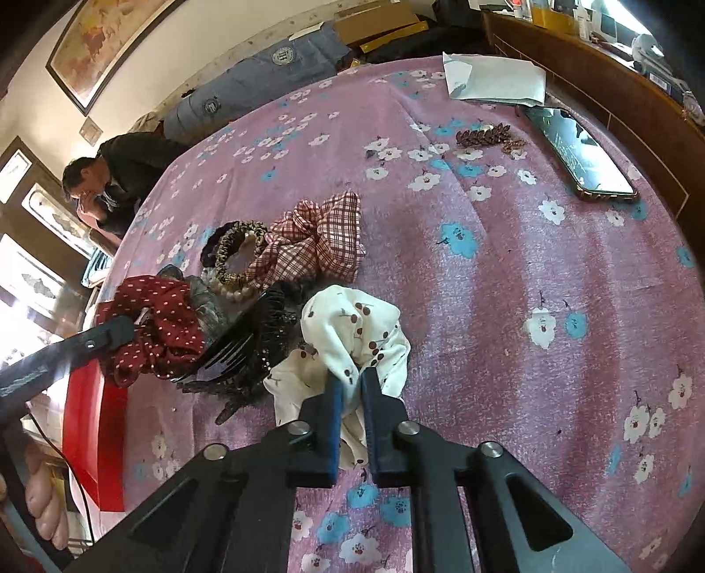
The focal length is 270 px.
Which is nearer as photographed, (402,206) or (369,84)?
(402,206)

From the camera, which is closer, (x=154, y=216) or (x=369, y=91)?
(x=369, y=91)

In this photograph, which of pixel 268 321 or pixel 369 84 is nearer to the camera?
pixel 268 321

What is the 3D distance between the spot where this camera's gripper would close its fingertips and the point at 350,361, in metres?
0.02

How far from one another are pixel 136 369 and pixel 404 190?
9.35 inches

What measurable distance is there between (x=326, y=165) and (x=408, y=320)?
197 millimetres

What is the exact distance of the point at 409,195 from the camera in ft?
0.66

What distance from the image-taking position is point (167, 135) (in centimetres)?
136.8

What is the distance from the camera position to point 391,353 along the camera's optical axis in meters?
0.12

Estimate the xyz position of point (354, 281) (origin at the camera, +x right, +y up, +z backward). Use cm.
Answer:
(0.4, 1.5, -18.4)

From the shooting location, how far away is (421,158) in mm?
217

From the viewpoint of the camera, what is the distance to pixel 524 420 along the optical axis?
109 millimetres

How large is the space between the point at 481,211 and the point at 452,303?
7.8 cm

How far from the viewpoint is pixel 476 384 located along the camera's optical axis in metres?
0.13

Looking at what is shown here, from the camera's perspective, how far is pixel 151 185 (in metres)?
1.00

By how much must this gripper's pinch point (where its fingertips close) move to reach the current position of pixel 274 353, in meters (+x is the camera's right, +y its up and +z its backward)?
(-0.044, 0.008, -0.024)

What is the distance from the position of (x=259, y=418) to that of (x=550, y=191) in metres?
0.28

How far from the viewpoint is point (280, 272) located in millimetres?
177

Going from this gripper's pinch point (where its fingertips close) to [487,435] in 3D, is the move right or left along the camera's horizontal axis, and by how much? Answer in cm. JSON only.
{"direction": "right", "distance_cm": 6.9}

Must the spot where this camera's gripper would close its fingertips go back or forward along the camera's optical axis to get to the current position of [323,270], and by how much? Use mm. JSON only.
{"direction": "forward", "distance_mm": 50}

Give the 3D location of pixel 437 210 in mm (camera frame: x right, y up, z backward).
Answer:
(67, 69, -185)

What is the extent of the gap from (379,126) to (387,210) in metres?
0.15

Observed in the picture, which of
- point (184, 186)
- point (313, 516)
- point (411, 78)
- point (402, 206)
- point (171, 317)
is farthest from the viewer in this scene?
point (184, 186)

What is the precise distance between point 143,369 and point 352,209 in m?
0.18

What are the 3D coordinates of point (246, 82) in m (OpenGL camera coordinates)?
(-0.589, 1.282, -1.089)

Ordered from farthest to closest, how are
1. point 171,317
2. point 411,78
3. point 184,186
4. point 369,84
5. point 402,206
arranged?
point 184,186 > point 369,84 > point 411,78 > point 402,206 > point 171,317

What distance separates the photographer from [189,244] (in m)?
0.30
